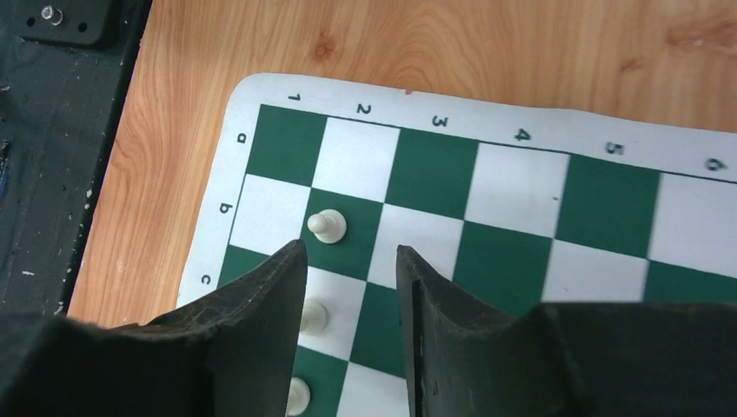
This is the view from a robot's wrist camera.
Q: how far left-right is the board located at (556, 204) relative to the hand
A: 8.8 cm to the right
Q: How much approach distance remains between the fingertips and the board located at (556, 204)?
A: 2.1 cm
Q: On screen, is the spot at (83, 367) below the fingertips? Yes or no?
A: yes
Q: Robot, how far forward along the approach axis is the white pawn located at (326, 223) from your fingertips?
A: 1.9 cm
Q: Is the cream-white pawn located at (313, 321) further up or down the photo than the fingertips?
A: down
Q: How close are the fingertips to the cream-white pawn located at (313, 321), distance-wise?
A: 4.6 cm
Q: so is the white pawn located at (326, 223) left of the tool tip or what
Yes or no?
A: yes
